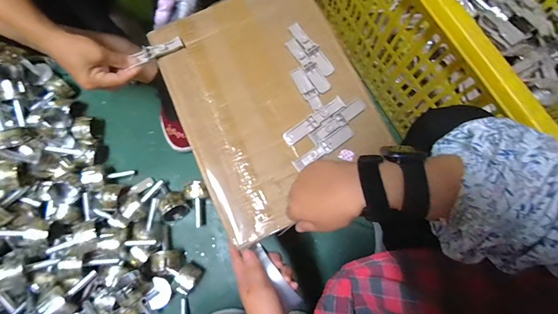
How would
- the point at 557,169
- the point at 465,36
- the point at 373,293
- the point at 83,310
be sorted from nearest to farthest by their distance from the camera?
the point at 557,169 → the point at 465,36 → the point at 373,293 → the point at 83,310

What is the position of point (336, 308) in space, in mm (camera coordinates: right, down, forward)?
(85, 225, 457)

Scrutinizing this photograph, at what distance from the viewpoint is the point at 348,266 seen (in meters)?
0.442

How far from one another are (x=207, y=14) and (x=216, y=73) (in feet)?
0.342

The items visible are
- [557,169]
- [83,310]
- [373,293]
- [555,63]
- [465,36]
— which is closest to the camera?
[557,169]

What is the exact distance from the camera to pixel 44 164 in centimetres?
65.8

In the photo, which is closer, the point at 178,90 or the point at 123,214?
the point at 178,90

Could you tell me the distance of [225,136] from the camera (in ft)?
1.465

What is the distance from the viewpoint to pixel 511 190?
0.835 feet

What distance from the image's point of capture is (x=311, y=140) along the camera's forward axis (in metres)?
0.431

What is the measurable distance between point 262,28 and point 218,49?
0.077m

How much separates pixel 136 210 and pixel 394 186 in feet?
1.875

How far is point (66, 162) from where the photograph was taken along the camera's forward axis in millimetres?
687

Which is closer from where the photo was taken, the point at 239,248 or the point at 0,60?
the point at 239,248

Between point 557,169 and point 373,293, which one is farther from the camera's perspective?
point 373,293

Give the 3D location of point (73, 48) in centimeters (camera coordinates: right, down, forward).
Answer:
(-28.2, -15.0, 39.8)

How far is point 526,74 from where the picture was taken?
2.572ft

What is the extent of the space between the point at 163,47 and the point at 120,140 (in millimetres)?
386

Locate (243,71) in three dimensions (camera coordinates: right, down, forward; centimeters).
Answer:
(-5.7, -13.5, 46.6)

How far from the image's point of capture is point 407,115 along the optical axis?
684 mm

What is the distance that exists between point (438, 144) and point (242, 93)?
275 mm

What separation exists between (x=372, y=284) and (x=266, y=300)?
0.170 m

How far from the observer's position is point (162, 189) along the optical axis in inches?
27.93
